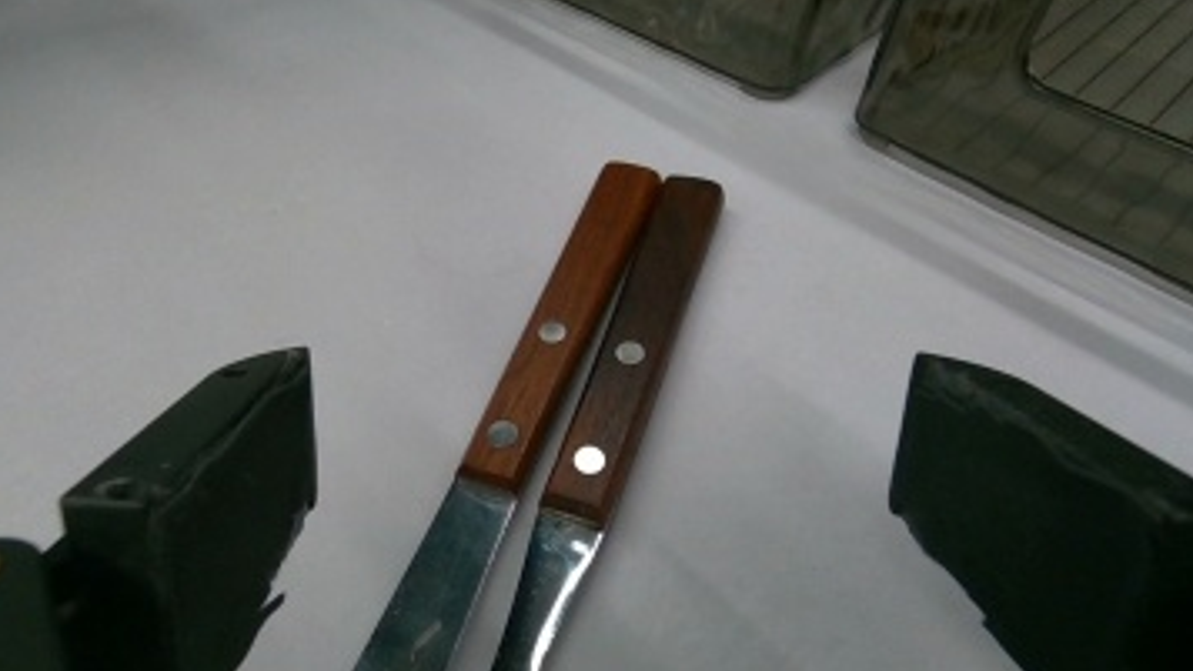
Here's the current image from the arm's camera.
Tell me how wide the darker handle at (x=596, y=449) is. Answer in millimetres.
Probably around 13 millimetres.

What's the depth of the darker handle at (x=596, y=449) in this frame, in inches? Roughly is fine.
That's 5 inches.

